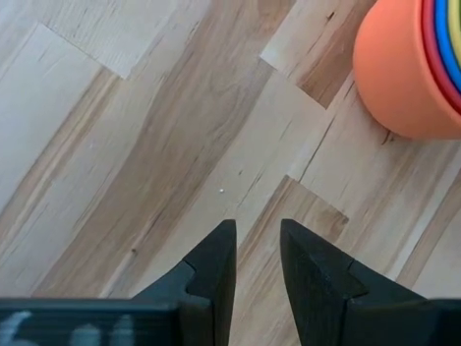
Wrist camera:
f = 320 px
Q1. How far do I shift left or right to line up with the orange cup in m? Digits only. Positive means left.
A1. -0.062

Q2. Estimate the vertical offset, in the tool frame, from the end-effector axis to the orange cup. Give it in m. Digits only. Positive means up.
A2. 0.040

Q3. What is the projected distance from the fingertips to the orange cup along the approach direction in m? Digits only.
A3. 0.038

